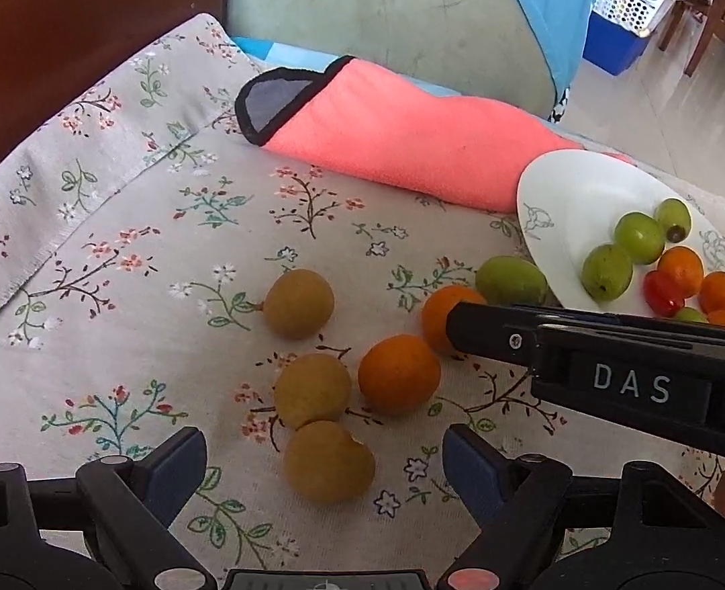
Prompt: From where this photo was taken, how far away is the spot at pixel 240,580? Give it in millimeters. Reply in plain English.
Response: From the lens, the spot at pixel 240,580 is about 59 mm away.

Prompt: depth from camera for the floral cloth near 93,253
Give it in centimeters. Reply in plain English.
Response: Measured from the camera, the floral cloth near 93,253 is 22.3 cm away.

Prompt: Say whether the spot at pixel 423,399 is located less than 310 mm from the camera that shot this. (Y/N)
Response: Y

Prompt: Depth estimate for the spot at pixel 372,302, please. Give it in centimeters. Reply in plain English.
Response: The depth of the spot at pixel 372,302 is 23.1 cm.

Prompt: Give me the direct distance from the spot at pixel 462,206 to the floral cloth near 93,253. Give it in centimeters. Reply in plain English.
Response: The distance separating the spot at pixel 462,206 and the floral cloth near 93,253 is roughly 20.8 cm.

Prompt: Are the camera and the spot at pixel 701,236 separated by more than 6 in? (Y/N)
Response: Y

